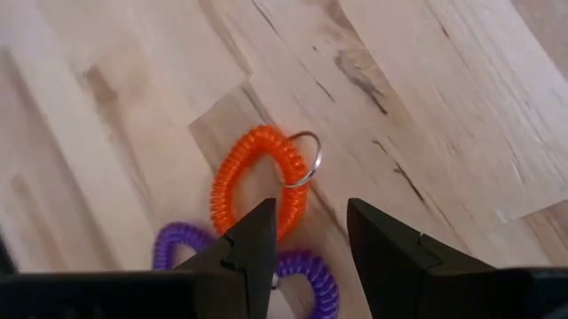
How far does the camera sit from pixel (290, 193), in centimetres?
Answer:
Around 12.1 centimetres.
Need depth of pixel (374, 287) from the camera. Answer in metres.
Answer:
Around 0.082 metres.
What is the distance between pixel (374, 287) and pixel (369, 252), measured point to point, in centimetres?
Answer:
Around 1.0 centimetres.
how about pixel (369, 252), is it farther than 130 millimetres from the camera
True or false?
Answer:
False.
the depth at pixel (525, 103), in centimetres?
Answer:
Around 9.7 centimetres.
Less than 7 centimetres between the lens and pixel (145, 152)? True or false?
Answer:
False.
